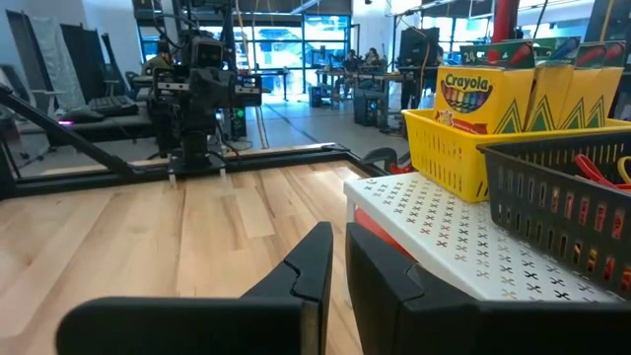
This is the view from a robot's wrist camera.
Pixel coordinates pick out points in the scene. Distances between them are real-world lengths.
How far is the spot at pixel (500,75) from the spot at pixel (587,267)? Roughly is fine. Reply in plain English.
About 13 centimeters apart.
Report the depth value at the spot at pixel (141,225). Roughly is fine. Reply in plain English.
49 centimeters.
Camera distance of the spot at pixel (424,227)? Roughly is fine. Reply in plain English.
Depth: 21 centimeters.
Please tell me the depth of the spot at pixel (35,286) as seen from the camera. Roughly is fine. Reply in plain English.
About 36 centimeters.
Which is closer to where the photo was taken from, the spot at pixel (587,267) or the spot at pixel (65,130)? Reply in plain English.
The closer one is the spot at pixel (587,267).
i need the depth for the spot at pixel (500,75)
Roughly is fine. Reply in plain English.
22 centimeters from the camera.
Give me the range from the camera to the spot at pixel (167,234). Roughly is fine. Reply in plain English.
Somewhere near 47 centimeters.
